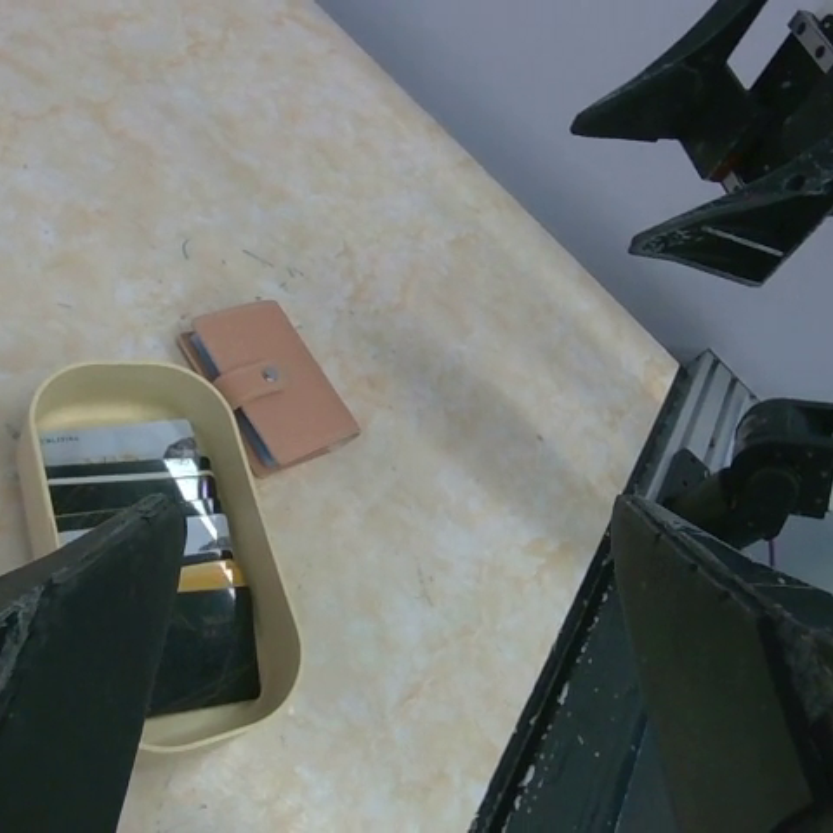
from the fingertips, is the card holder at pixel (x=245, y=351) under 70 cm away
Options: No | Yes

Yes

